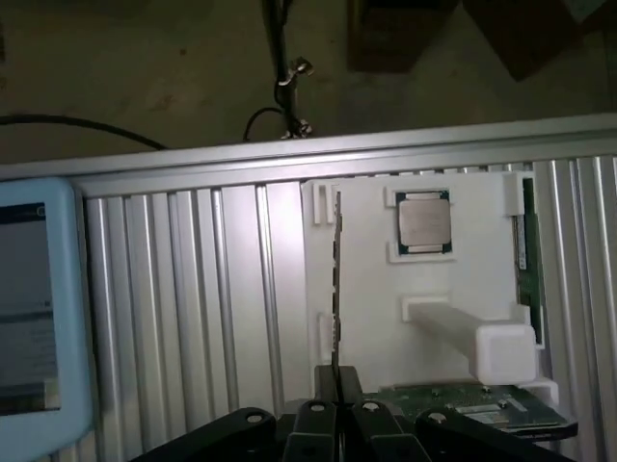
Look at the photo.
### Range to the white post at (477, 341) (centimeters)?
Roughly 18.7 centimeters.

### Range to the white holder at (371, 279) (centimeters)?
Roughly 32.6 centimeters.

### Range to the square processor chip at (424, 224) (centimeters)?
Roughly 31.5 centimeters.

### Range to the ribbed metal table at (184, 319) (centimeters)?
Roughly 33.2 centimeters.

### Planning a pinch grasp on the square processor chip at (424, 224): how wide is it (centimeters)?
Roughly 4.4 centimeters.

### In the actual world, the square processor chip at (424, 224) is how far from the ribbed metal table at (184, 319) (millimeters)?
Roughly 222 millimeters.

